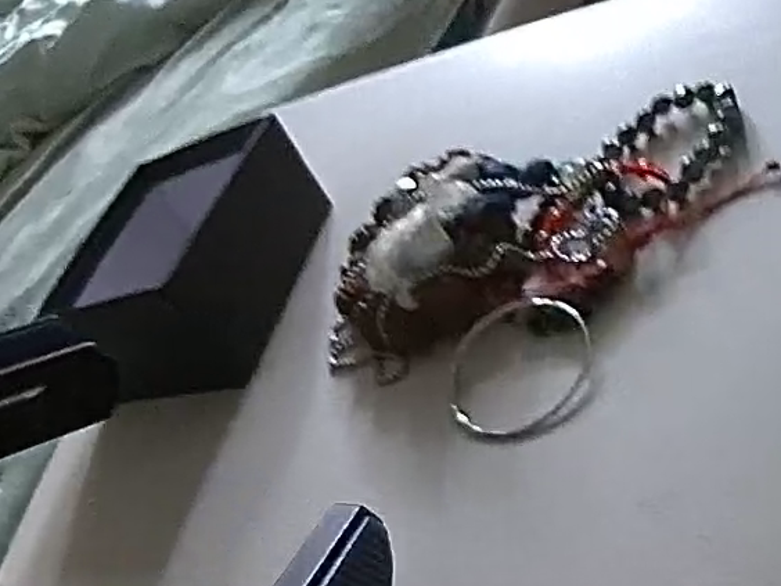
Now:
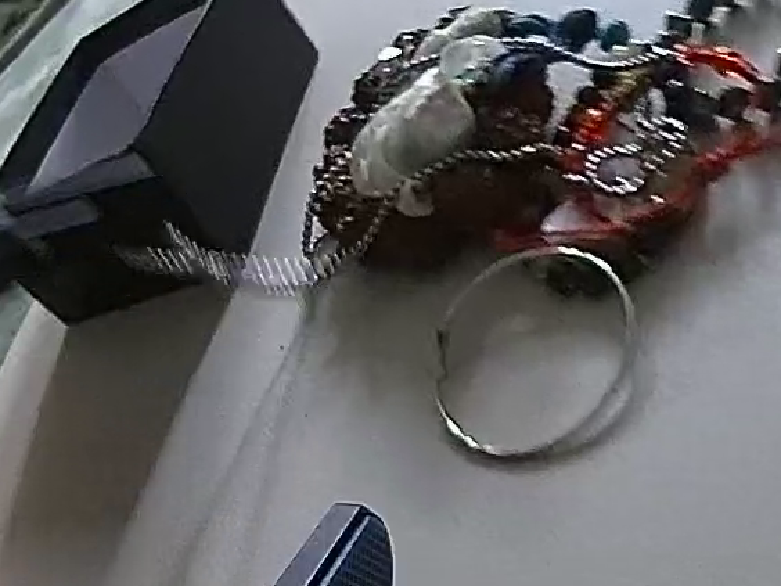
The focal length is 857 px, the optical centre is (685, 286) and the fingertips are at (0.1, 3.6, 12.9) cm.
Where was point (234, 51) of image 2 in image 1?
[262, 195]
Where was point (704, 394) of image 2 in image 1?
[639, 378]
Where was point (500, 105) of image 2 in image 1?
[473, 234]
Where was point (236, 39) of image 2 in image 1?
[263, 185]
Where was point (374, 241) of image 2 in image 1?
[382, 323]
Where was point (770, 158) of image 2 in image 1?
[679, 232]
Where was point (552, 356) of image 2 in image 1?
[532, 370]
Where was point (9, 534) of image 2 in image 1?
[66, 562]
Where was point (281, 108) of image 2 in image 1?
[299, 242]
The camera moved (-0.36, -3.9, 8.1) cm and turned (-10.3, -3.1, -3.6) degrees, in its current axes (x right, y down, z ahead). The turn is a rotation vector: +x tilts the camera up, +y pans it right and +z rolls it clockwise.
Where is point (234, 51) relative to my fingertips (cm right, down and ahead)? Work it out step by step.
In image 1: (262, 195)
Lens distortion: too large to triangulate
Depth ≈ 25.7 cm
Right of the camera ≈ -15.5 cm
Down from the camera ≈ -8.1 cm
Offset = (right, down, depth) - fingertips = (-15.5, -8.1, 25.7) - (0.1, 3.6, 12.9) = (-15.6, -11.7, 12.8) cm
Would the fingertips close on that exact spot? no
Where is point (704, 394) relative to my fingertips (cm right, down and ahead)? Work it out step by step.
In image 1: (639, 378)
Lens distortion: small
Corrected for the turn = (639, 378) rotated by (10.3, 3.1, 3.6) degrees = (685, 222)
Disparity in y = 222 - 394 = -172 px
Pixels from centre = 222 - 286 = -64 px
Depth = (focal length × move down - pixels from centre × move ahead) / disparity = (857 × (-3.9) - (-64) × 8.1) / (-172) = (-3342.3 - (-518.4)) / (-172) = -2823.9 / (-172) = 16.4 cm
Right of the camera = (x - centre x) × depth / focal length = (704 - 685) × 16.4 / 857 = 0.4 cm
Down from the camera = (y - centre y) × depth / focal length = (394 - 286) × 16.4 / 857 = 2.1 cm
Offset = (right, down, depth) - fingertips = (0.4, 2.1, 16.4) - (0.1, 3.6, 12.9) = (0.3, -1.5, 3.5) cm
Would the fingertips close on that exact spot? no
